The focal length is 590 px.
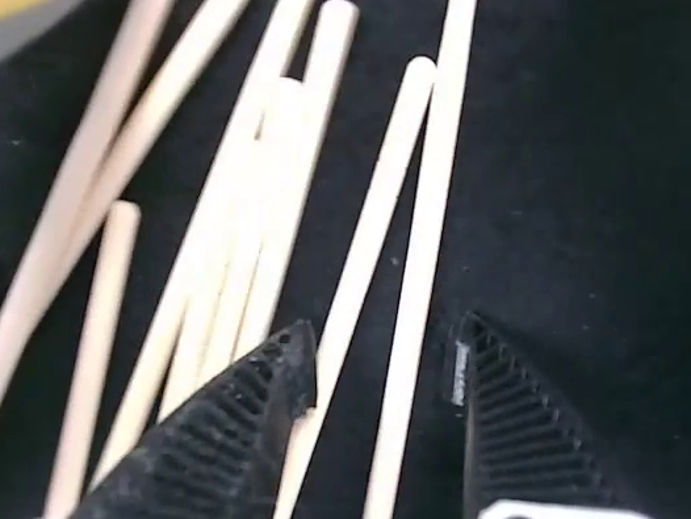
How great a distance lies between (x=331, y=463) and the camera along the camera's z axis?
0.422ft

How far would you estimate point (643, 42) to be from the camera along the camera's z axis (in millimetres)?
114

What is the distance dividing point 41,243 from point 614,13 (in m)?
0.118

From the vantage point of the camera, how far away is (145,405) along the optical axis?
12.6cm

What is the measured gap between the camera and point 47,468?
0.130 metres

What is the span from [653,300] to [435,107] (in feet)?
0.196

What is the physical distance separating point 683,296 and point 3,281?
13.9cm

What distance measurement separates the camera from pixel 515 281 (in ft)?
0.400

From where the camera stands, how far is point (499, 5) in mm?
113

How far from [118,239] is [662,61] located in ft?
0.366

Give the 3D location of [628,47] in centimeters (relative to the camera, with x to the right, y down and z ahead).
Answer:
(5.4, -4.1, 11.4)

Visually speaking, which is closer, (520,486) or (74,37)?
(520,486)

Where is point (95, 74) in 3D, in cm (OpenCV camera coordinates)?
(-4.8, -3.6, 11.7)

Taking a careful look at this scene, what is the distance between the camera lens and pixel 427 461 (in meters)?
0.128

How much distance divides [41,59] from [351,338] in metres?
0.081

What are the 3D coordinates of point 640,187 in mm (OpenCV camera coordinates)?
(59, -14, 118)

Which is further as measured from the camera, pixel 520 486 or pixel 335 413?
pixel 335 413

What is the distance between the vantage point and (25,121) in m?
0.118

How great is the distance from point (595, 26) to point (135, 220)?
0.097 m

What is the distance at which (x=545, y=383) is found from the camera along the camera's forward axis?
10.5cm
